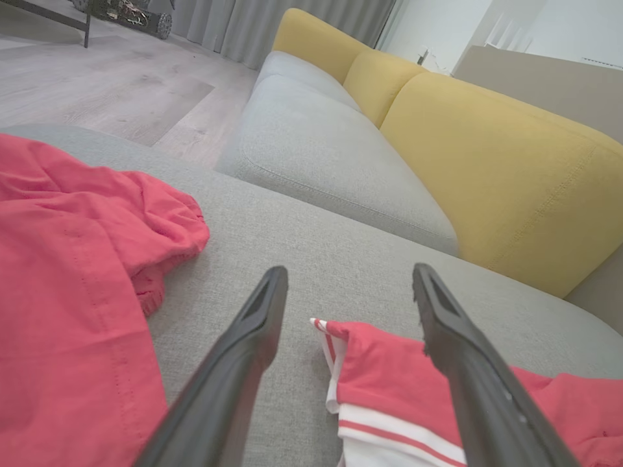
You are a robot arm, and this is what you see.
> In this picture, how far from the camera is the garment at pixel column 379, row 364, in centimetres?
19.0 cm.
> Which has the lower depth value, the spot at pixel column 60, row 427 or the spot at pixel column 136, row 248?
The spot at pixel column 60, row 427.
> The spot at pixel column 398, row 405 — depth, in centimetres?
18.2 cm.
> Give me the range from the camera to the spot at pixel column 218, row 74. Measure in centimetres.
254.0 cm.
